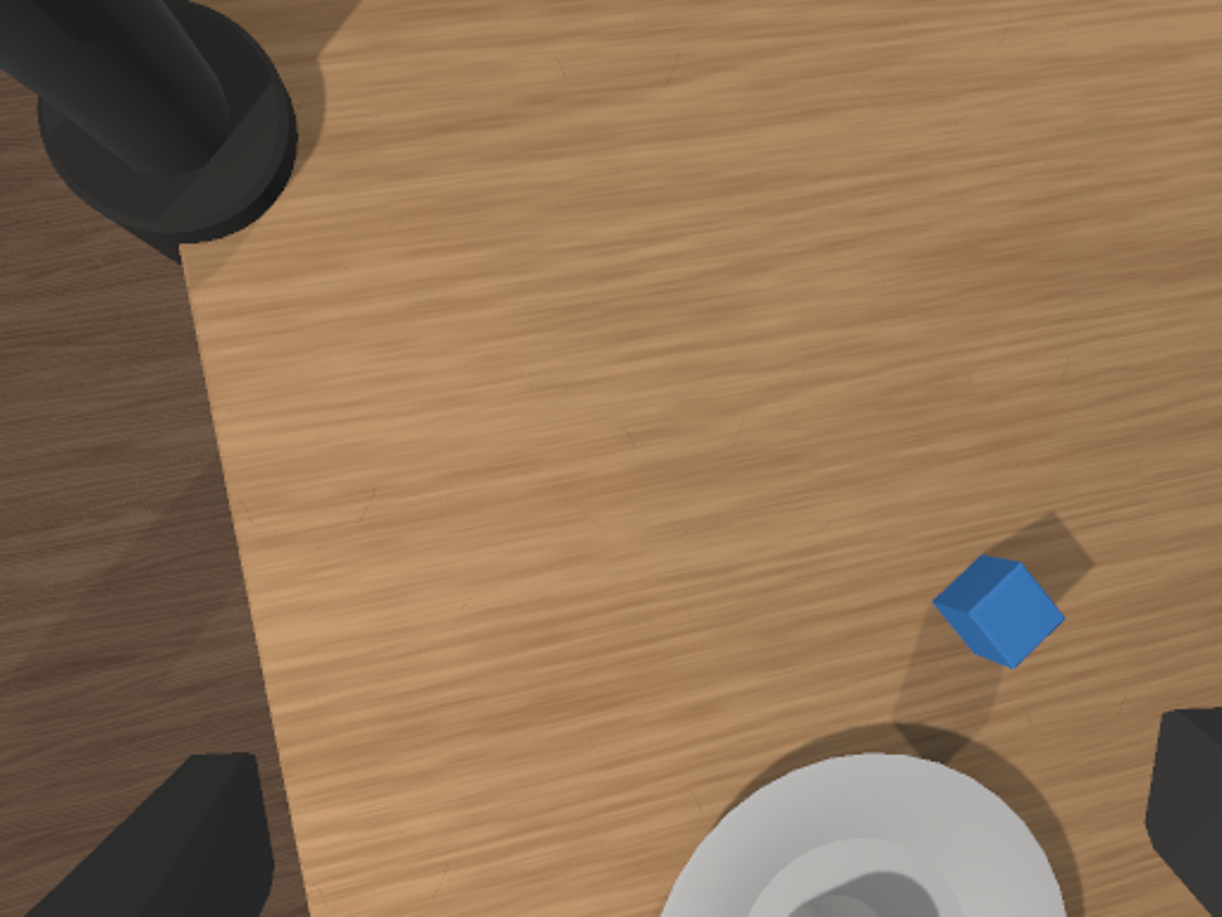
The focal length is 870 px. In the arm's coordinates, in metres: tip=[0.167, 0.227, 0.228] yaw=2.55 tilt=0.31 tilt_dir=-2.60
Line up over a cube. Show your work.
Cube: pixel (998, 610)
Going straight down, the gripper lands at: (534, 538)
Gap right in the picture ~ 0.192 m
Gap up in the picture ~ -0.038 m
Picture right, in the arm's axes = (cos(yaw), sin(yaw)) = (cos(2.55), sin(2.55)) = (-0.830, 0.558)
Picture up, in the arm's axes = (-sin(yaw), cos(yaw)) = (-0.558, -0.830)
Move = gap right * picture right + gap up * picture up = 0.192 * (-0.830, 0.558) + (-0.038) * (-0.558, -0.830) = (-0.138, 0.139) m
Goal = tip + move = (0.167, 0.227) + (-0.138, 0.139) = (0.029, 0.366) m
Length of the move = sqrt((-0.138)**2 + 0.139**2) = 0.196 m
Lined up already (within 0.02 m)? 0.196 >= 0.02, so no
